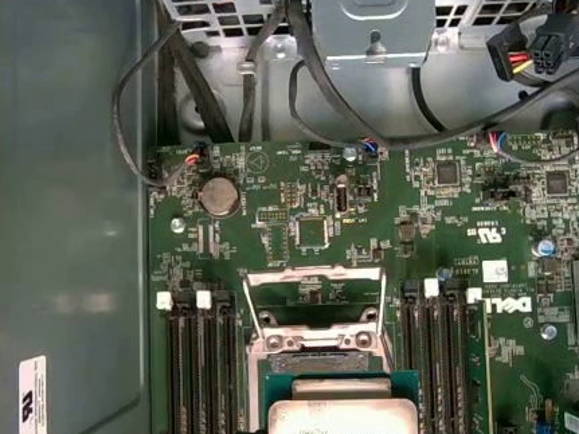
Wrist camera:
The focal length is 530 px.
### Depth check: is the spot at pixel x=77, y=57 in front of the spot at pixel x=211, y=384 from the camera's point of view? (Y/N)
Y

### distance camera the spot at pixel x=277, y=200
~0.288 metres

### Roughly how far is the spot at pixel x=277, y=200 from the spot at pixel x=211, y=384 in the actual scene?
~0.103 metres

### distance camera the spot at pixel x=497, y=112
~0.301 metres

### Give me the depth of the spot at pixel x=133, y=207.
~0.280 metres

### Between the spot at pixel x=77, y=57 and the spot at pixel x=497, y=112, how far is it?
~0.219 metres

